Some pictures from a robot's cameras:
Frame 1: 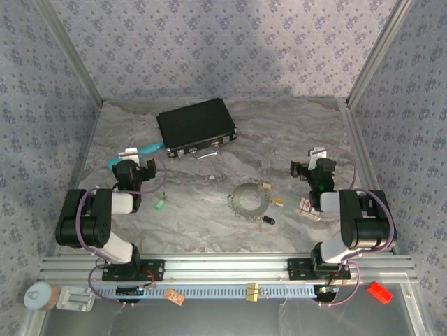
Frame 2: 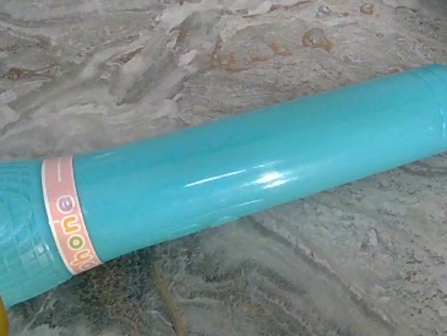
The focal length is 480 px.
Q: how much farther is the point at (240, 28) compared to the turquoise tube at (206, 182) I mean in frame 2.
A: ~3.3 inches.
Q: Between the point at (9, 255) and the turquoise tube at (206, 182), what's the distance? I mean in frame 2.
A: ~2.3 inches.
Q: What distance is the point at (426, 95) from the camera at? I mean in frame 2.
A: ~6.2 inches.
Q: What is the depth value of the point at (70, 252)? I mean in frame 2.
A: ~5.5 inches.
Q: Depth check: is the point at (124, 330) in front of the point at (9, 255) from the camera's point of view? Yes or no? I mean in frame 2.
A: No.
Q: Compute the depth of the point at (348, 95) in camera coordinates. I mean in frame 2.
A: ~6.3 inches.
